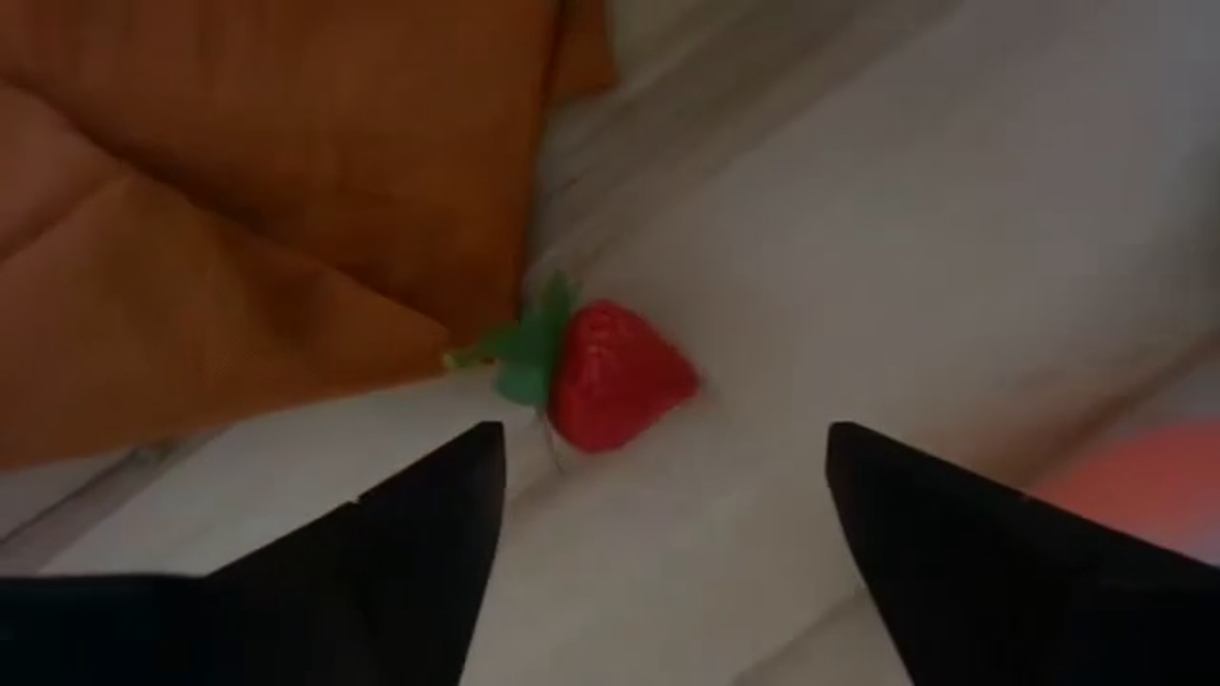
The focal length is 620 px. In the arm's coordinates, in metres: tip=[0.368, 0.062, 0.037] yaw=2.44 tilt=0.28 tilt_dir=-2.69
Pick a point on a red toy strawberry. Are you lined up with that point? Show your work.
Red toy strawberry: pixel (614, 374)
Where the gripper would land: (649, 426)
Error right in the image: about -0.008 m
Error up in the image: about 0.012 m
Image right, in the arm's axes = (cos(yaw), sin(yaw)) = (cos(2.44), sin(2.44)) = (-0.764, 0.645)
Image up, in the arm's axes = (-sin(yaw), cos(yaw)) = (-0.645, -0.764)
Move = error right * image right + error up * image up = -0.008 * (-0.764, 0.645) + 0.012 * (-0.645, -0.764) = (-0.002, -0.014) m
Goal = tip + move = (0.368, 0.062) + (-0.002, -0.014) = (0.366, 0.048) m
Distance to move = sqrt((-0.002)^2 + (-0.014)^2) = 0.014 m
Lined up (within 0.02 m)? 0.014 < 0.02, so yes
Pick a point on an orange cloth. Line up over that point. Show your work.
Orange cloth: pixel (250, 191)
Where the gripper would land: (649, 426)
Error right in the image: about -0.083 m
Error up in the image: about 0.050 m
Image right, in the arm's axes = (cos(yaw), sin(yaw)) = (cos(2.44), sin(2.44)) = (-0.764, 0.645)
Image up, in the arm's axes = (-sin(yaw), cos(yaw)) = (-0.645, -0.764)
Move = error right * image right + error up * image up = -0.083 * (-0.764, 0.645) + 0.050 * (-0.645, -0.764) = (0.031, -0.092) m
Goal = tip + move = (0.368, 0.062) + (0.031, -0.092) = (0.399, -0.030) m
Distance to move = sqrt(0.031^2 + (-0.092)^2) = 0.097 m
Lined up before moving (within 0.02 m)? 0.097 >= 0.02, so no
